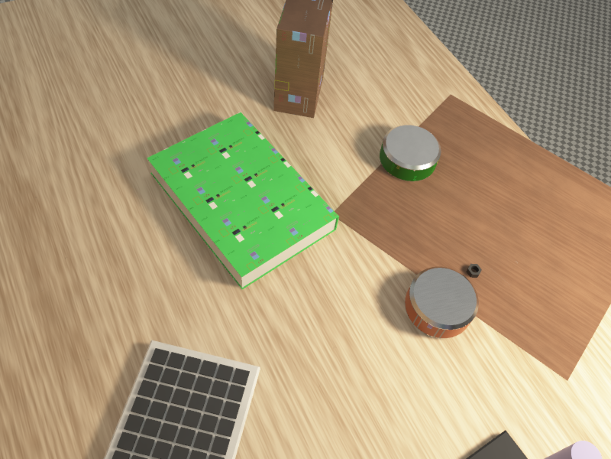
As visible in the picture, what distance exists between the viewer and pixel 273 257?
2.351ft

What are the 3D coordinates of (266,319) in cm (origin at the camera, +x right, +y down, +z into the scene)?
(-4.8, 11.0, 70.0)

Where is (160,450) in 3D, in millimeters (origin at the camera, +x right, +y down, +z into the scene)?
(-151, 228, 594)

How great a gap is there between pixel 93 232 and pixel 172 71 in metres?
0.316

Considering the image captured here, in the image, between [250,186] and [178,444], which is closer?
[178,444]

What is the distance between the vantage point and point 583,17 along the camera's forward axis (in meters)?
2.587

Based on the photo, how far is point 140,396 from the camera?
2.051 feet

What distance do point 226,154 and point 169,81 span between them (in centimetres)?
20.4

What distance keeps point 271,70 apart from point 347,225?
12.53 inches

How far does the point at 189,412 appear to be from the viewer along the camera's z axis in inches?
24.29

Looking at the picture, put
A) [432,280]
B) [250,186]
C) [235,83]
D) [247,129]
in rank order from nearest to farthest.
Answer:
[432,280] < [250,186] < [247,129] < [235,83]

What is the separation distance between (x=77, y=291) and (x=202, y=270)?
0.501ft

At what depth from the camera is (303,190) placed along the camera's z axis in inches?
30.29

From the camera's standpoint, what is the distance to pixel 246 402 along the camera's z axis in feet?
2.067

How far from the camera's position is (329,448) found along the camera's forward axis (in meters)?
0.623

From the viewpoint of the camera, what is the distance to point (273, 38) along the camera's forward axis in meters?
0.983

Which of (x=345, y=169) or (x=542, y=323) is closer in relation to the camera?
(x=542, y=323)
